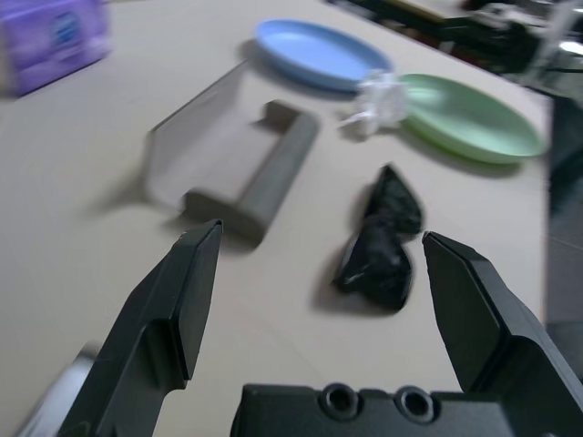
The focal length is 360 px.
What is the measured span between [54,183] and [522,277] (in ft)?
1.163

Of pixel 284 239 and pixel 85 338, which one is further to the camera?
pixel 284 239

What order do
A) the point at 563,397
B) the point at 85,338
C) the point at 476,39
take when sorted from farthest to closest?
the point at 476,39 > the point at 85,338 > the point at 563,397

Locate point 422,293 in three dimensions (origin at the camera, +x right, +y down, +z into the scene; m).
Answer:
(0.091, 0.050, 0.247)

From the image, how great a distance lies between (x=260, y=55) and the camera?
1.554 feet

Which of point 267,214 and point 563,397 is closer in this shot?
point 563,397

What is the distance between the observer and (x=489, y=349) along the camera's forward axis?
0.082 m

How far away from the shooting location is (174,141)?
0.794ft

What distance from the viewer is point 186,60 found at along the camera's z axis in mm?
412

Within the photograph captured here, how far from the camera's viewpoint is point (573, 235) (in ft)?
5.757

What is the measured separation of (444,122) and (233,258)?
14.42 inches

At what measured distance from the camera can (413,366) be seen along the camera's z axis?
205 millimetres

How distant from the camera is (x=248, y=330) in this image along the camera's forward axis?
0.645ft

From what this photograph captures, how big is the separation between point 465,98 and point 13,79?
52.9 centimetres

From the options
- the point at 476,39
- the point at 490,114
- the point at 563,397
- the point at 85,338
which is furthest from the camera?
the point at 476,39

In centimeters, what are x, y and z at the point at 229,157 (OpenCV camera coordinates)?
(-5.2, -5.4, 29.9)

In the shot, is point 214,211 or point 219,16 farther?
point 219,16

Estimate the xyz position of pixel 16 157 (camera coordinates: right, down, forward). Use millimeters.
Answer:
(-189, -44, 244)

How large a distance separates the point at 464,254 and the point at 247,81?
0.368 meters

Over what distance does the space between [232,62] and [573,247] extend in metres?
1.921

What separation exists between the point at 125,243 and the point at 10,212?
2.76 inches

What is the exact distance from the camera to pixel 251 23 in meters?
0.561

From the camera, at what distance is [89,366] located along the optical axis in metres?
0.153
